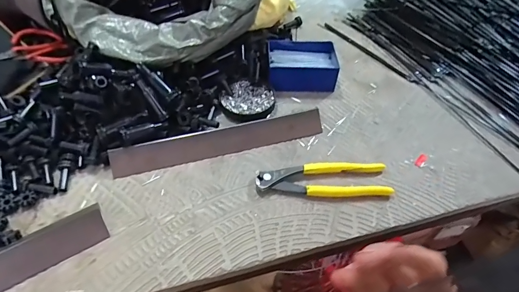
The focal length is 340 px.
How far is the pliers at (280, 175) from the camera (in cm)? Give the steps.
Edges: (256, 187), (392, 187)
True span across the line of sight ~ 16.6 cm
Span in pixels = 392 - 256 = 136 px
Depth = focal length * true span / span in pixels = 340 * 16.6 / 136 = 41.5 cm
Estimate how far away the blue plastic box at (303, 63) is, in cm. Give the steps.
Edges: (269, 66), (339, 66)
True span across the line of sight ~ 11.4 cm
Span in pixels = 339 - 269 = 70 px
Depth = focal length * true span / span in pixels = 340 * 11.4 / 70 = 55.4 cm
